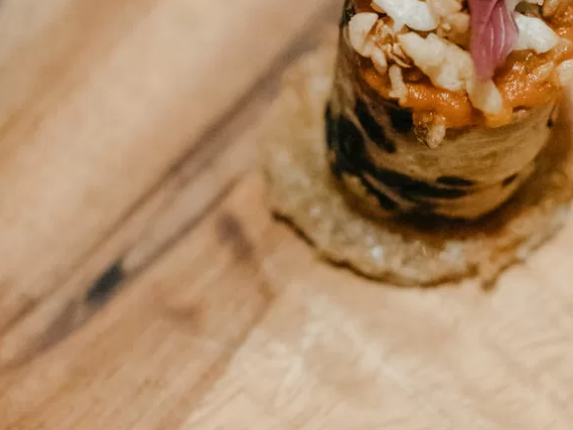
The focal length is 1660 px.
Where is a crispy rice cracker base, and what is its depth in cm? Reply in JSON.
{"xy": [398, 240], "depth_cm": 26.8}
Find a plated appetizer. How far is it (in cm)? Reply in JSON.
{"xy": [437, 101], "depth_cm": 23.6}
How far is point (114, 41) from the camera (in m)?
0.281
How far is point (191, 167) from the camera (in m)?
0.273
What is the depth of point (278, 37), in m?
0.287
